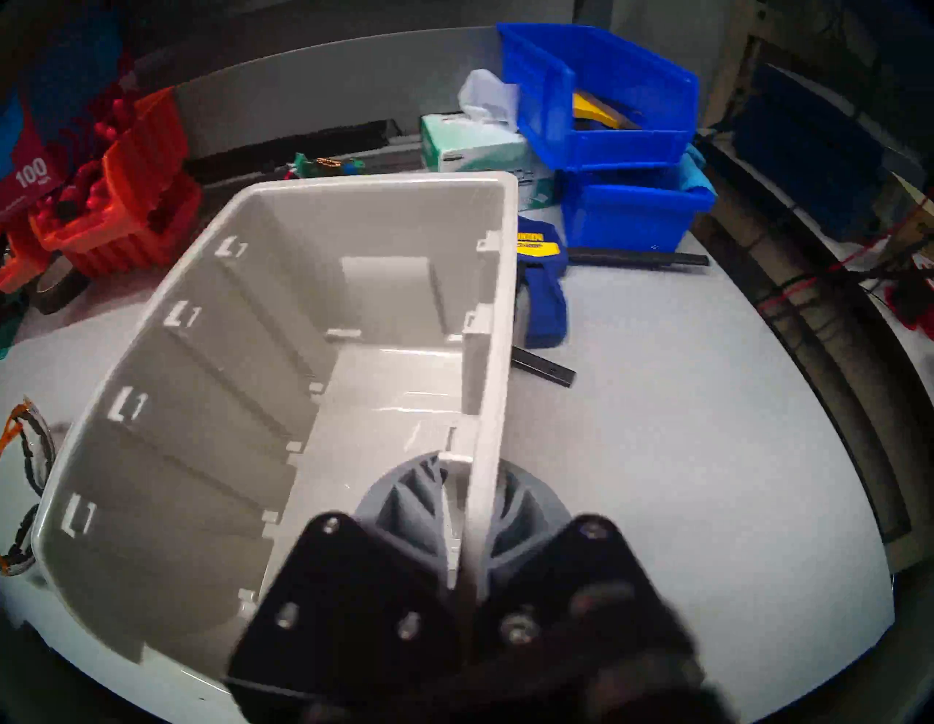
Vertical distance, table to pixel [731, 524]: 0.0 centimetres
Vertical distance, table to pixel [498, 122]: 7.8 centimetres
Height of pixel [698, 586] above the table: 0.0 centimetres
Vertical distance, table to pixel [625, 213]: 5.8 centimetres
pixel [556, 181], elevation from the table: 3.2 centimetres
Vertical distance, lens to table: 21.6 centimetres
